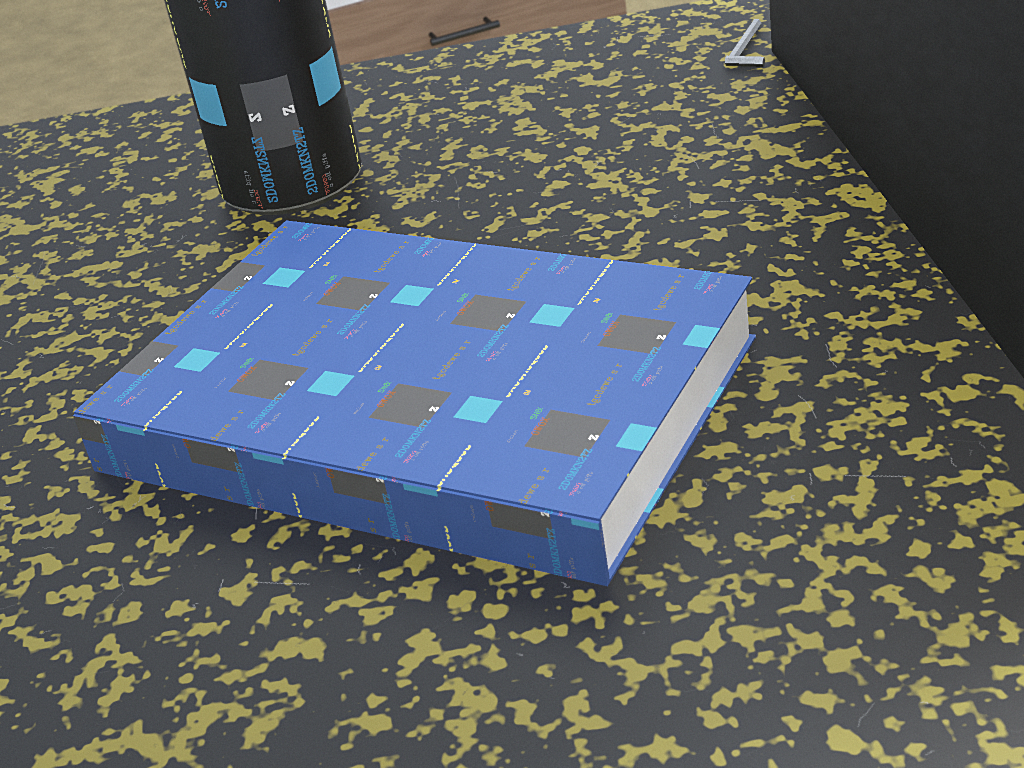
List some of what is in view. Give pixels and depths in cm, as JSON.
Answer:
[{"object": "book", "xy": [432, 392], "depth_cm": 49.1}]

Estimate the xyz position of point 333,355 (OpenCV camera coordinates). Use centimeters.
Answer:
(-6.1, -1.0, 51.8)

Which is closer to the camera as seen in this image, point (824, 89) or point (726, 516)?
point (726, 516)

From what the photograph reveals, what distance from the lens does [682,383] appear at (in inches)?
18.70

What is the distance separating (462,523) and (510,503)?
0.069 feet

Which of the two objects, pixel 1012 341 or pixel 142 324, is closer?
pixel 1012 341

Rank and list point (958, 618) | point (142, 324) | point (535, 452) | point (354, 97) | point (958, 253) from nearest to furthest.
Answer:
point (958, 618) < point (535, 452) < point (958, 253) < point (142, 324) < point (354, 97)

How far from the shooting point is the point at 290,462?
1.555ft

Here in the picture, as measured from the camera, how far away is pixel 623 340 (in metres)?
0.500

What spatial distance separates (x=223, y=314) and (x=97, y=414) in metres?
0.065

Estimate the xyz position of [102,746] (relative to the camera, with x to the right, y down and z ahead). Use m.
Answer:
(-0.114, 0.101, 0.418)

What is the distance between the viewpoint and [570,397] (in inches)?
18.80

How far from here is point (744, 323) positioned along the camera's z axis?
0.527m

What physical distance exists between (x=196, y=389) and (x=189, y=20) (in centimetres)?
18.5

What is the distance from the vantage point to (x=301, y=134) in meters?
0.644

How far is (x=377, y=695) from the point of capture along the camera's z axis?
0.418 meters

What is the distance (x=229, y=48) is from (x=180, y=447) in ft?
0.658

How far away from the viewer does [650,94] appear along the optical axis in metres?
0.713
